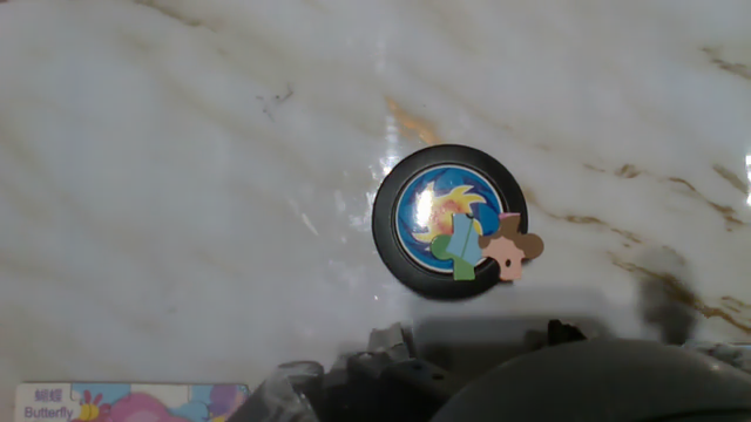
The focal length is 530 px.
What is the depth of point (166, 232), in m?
0.281
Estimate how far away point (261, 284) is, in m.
0.277
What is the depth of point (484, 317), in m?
0.270
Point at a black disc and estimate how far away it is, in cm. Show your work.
Pixel: (450, 181)
Edges: (409, 287), (484, 154)
Size in pixels = sqrt((484 - 409)^2 + (287 - 154)^2) = 153 px
True size ≈ 7.2 cm
Distance = focal length * true size / size in pixels = 530 * 7.2 / 153 = 24.9 cm
